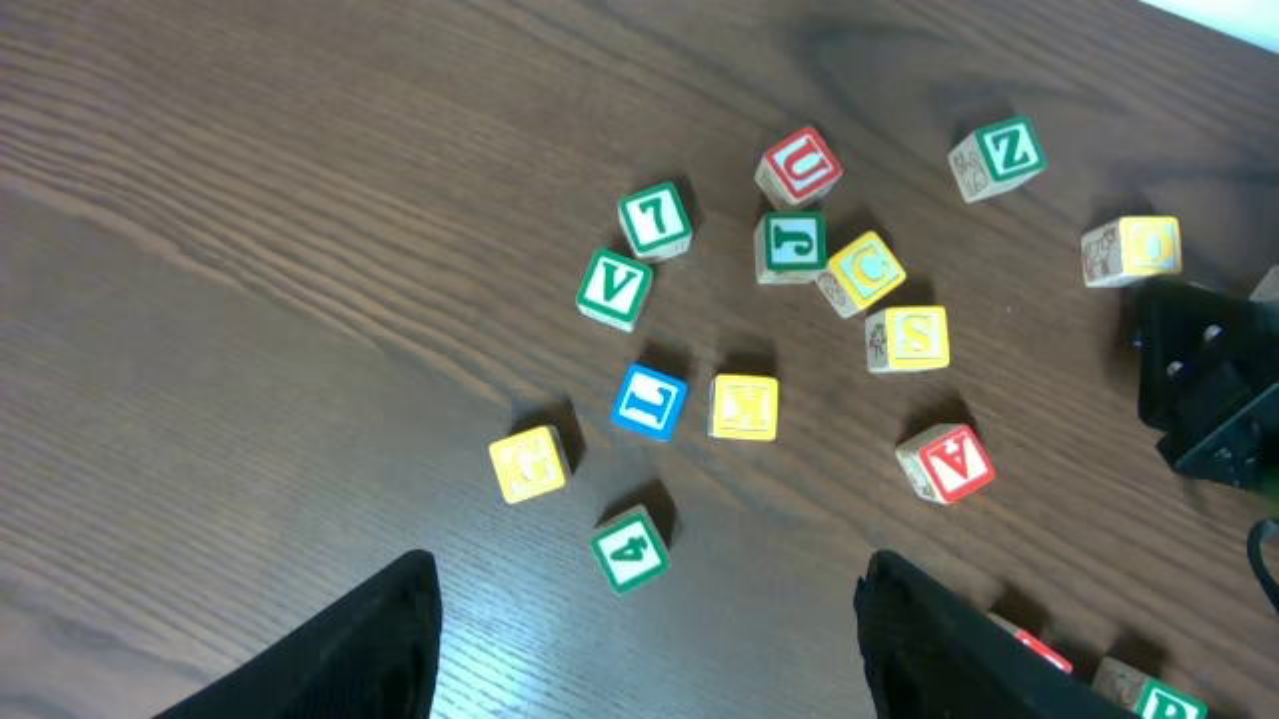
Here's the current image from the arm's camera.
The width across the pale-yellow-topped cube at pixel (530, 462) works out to 3 cm.
